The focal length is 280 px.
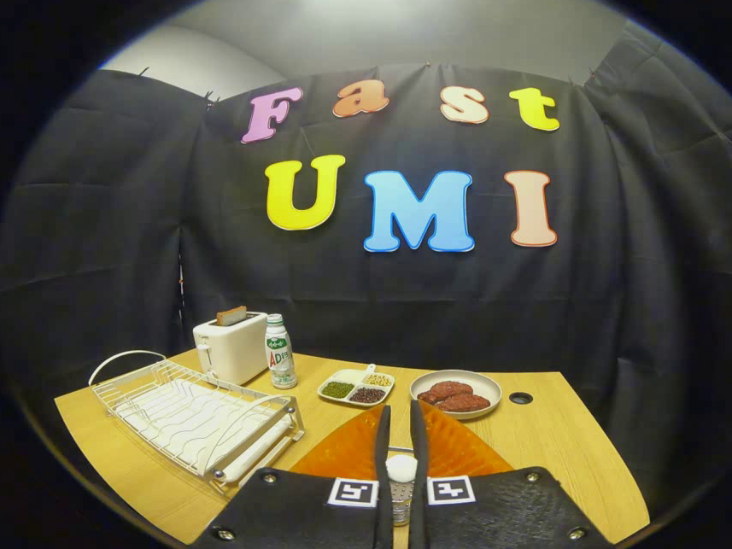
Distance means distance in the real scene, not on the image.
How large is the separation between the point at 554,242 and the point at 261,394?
929mm

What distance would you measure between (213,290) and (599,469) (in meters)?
1.249

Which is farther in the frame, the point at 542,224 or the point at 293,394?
the point at 542,224

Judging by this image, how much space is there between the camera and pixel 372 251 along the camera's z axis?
0.879m

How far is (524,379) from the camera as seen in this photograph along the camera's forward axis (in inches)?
22.78

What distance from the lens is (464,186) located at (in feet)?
2.684

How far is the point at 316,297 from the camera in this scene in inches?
36.23

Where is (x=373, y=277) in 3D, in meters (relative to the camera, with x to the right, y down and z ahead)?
(0.023, 0.012, 0.881)

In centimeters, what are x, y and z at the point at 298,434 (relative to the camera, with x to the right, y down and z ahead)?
(-13.0, 31.2, 40.3)

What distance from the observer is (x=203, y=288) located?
978mm

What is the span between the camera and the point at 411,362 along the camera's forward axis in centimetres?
86.4

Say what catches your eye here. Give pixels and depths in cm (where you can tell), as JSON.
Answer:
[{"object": "orange plate", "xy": [465, 451]}, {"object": "table", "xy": [576, 455], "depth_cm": 25.0}, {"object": "dish rack", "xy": [192, 411], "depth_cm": 42.9}, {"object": "toaster", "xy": [231, 348], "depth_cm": 55.8}]

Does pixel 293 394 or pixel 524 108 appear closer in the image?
pixel 293 394

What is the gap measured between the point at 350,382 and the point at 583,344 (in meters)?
0.771

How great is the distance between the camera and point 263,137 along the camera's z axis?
95.0 centimetres

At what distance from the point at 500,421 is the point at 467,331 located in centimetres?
42.8

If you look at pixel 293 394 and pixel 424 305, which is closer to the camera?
pixel 293 394

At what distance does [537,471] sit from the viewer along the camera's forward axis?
0.052 m
